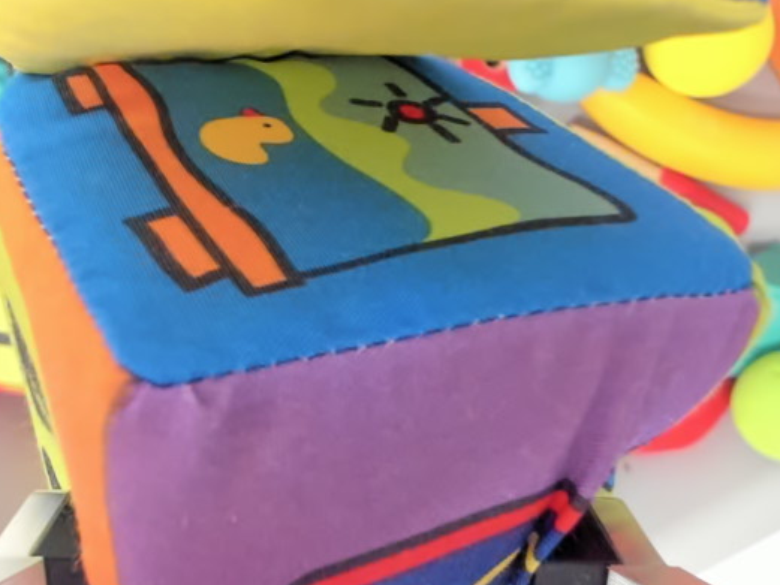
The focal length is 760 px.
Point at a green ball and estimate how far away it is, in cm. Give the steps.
Position in the image: (768, 391)
Edges: (768, 355), (768, 457)
Size in pixels = 457 - 355 = 102 px
Real size: about 5.6 cm
Distance from the camera = focal length * real size / size in pixels = 760 * 5.6 / 102 = 41.7 cm
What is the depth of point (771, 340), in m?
0.43
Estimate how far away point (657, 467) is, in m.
0.47
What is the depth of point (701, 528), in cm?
45.6
